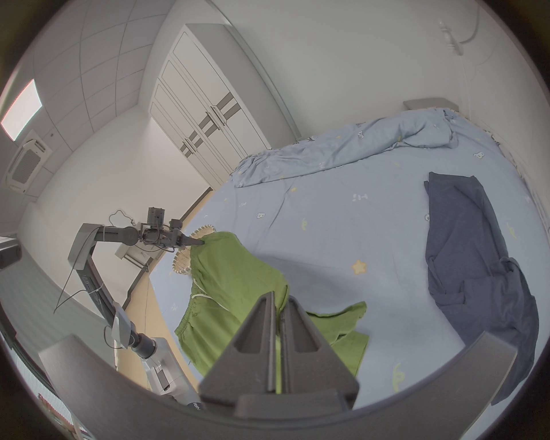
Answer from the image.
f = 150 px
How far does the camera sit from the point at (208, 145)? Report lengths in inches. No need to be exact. Around 65 in
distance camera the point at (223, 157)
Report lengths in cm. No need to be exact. Around 174 cm
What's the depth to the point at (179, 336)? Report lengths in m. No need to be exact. Around 0.36 m
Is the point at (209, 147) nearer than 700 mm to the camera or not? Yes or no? No
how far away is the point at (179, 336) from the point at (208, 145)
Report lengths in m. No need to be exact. Around 1.92 m
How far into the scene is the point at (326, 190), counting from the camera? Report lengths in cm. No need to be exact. Around 55 cm
